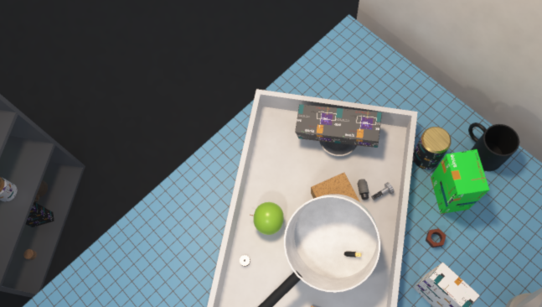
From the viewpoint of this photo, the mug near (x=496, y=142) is 1.32 metres away.
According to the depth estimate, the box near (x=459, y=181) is 1.14 metres from the camera.
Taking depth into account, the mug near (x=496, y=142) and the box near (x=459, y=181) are 0.25 metres apart.
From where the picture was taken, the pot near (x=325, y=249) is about 1.23 metres away.
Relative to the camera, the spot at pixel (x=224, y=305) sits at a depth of 1.24 metres.
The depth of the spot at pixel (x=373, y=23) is 1.55 metres.
